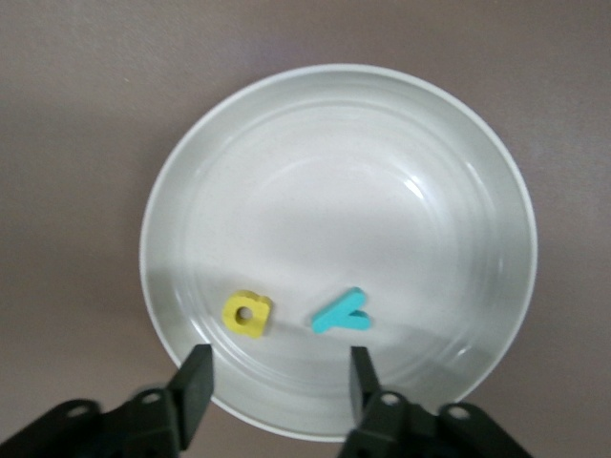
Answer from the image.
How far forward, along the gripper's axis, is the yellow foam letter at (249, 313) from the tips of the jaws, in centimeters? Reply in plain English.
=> Along where the gripper points, the separation between its tips and the yellow foam letter at (249, 313) is 4.8 centimeters.
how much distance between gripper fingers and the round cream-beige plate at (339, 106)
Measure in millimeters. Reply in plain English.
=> The round cream-beige plate at (339, 106) sits 124 millimeters from the gripper's fingertips.
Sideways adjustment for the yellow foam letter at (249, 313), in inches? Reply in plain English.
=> Measured left/right from the fingertips, the yellow foam letter at (249, 313) sits 0.9 inches left.
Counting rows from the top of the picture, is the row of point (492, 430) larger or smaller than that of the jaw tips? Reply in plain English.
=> The row number is larger for point (492, 430).
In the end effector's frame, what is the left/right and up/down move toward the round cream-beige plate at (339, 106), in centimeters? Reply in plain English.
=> The sideways and vertical offset from the gripper's axis to the round cream-beige plate at (339, 106) is 2.6 centimeters right and 11.7 centimeters up.
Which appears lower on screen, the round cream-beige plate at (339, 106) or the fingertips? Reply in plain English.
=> In the frame, the fingertips appear lower than the round cream-beige plate at (339, 106).
